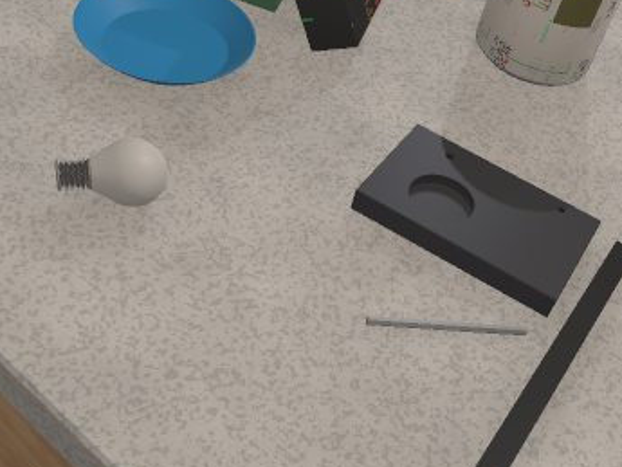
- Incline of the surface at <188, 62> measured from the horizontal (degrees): 0 deg
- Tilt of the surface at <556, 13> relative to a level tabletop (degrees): 90 deg
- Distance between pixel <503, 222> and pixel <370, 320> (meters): 0.092 m
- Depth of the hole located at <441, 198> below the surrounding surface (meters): 0.006 m
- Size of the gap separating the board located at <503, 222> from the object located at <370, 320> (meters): 0.015 m
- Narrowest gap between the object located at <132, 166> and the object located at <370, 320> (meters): 0.107 m
